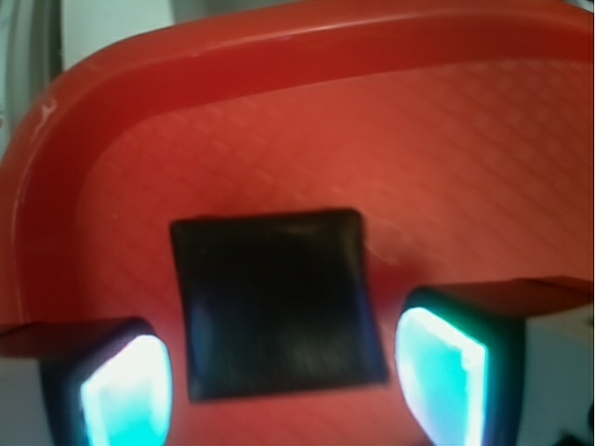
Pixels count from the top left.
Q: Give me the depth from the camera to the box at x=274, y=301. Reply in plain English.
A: The box at x=274, y=301 sits 6.6cm from the camera.
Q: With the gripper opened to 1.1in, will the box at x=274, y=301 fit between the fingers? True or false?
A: False
